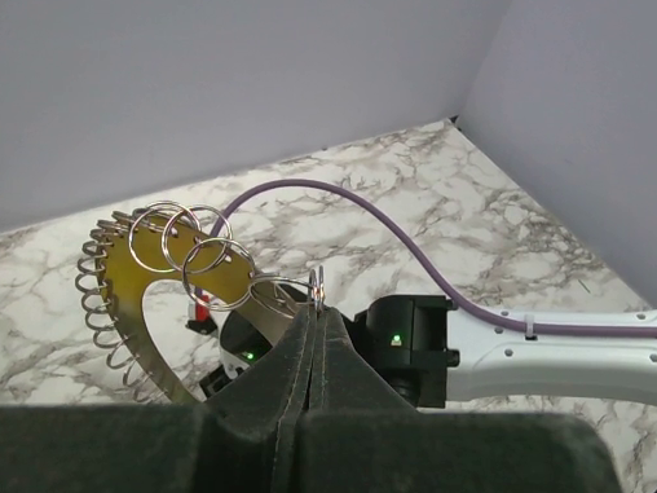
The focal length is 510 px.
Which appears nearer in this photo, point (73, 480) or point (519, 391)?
point (73, 480)

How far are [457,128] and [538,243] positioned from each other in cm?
35.9

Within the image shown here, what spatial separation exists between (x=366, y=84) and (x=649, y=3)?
17.36 inches

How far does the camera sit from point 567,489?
3.0 centimetres

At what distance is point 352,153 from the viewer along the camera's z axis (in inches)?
36.82

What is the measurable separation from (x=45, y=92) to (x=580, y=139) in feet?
2.732

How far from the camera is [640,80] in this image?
78.2cm

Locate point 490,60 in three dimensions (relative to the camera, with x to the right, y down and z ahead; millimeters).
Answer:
(323, -370, 1000)

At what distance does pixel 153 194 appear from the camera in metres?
0.769

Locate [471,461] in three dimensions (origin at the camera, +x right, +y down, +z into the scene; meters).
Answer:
(0.009, 0.013, 0.031)

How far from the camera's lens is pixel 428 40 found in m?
0.872

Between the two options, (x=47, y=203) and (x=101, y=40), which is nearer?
(x=101, y=40)

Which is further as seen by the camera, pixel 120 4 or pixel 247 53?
pixel 247 53

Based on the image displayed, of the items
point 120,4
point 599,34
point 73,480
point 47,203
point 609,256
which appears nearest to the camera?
point 73,480

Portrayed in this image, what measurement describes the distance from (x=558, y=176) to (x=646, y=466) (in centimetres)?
52.6

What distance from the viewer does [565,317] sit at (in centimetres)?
36.3

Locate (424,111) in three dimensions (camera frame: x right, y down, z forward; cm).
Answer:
(19.6, -27.3, 102.6)

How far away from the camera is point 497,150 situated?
41.56 inches

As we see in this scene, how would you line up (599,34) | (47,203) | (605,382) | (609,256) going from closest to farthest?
(605,382) < (47,203) < (599,34) < (609,256)

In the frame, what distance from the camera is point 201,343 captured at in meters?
0.626

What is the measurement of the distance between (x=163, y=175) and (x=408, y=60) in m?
0.457

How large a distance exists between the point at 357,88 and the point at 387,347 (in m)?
0.599

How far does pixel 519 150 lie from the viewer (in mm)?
1009
